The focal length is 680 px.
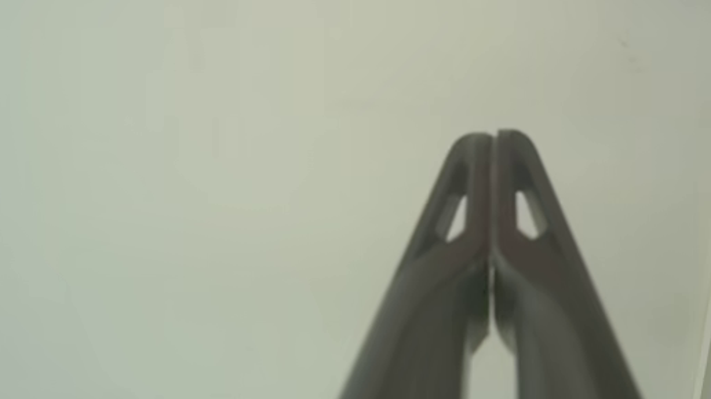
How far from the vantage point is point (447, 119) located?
62.8cm

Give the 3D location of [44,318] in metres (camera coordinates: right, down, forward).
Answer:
(-0.278, 0.107, 0.711)

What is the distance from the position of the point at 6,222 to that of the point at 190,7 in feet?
0.83

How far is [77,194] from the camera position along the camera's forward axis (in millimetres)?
658

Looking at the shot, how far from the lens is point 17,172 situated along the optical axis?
0.65m

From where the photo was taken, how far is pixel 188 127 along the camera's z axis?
63.1cm

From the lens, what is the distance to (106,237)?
2.217 feet

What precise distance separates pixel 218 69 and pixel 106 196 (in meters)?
0.15

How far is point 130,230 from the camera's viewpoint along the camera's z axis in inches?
26.53

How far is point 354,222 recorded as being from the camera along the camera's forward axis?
674mm

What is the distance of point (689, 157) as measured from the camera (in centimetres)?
64.9

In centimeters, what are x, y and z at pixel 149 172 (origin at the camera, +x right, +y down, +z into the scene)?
(-17.5, -2.6, 64.9)

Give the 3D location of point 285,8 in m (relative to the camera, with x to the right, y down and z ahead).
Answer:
(-0.057, -0.162, 0.584)

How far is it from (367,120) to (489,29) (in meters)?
0.14

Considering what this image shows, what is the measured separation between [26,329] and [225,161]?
0.25 meters

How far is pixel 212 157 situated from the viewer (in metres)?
0.64

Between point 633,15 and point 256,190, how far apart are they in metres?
0.39

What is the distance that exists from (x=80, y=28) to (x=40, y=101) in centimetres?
7.3
